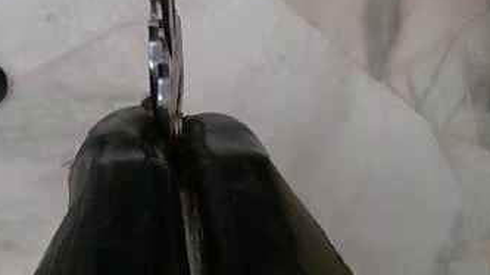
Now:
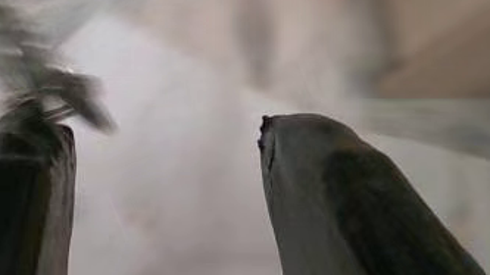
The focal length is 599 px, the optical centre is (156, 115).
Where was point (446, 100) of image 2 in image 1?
out of view
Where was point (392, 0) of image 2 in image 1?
out of view
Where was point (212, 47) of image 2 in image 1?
[336, 24]
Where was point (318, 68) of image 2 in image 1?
[442, 69]
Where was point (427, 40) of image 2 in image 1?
out of view
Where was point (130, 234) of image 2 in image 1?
hidden
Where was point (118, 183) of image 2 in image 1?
hidden
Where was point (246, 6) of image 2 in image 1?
out of view
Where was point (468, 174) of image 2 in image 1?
out of view
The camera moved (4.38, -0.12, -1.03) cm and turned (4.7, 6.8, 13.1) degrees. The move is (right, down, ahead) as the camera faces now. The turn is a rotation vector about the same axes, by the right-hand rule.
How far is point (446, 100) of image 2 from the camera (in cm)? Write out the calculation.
Same point in image 1: out of view, so can't triangulate
Depth by eye ~ 96.4 cm
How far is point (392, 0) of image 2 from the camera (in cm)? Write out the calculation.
Same point in image 1: out of view, so can't triangulate
Depth by eye ~ 88.4 cm
